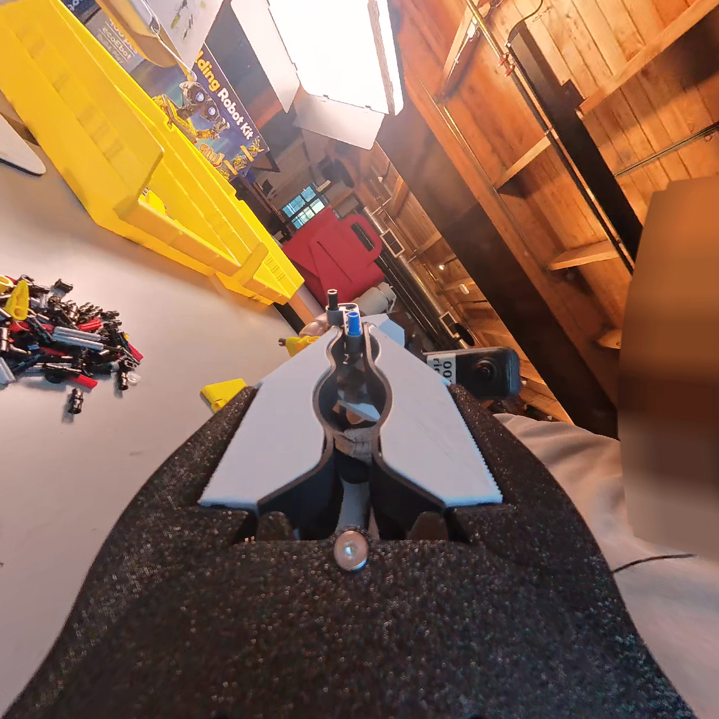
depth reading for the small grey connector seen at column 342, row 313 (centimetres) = 13.7
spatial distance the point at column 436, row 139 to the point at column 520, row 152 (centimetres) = 100.2
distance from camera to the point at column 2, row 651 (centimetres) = 9.4
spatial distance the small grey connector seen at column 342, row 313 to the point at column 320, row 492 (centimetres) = 8.5
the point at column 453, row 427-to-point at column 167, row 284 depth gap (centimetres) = 26.7
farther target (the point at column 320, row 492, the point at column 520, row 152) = point at column 520, row 152
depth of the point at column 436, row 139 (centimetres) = 373.7
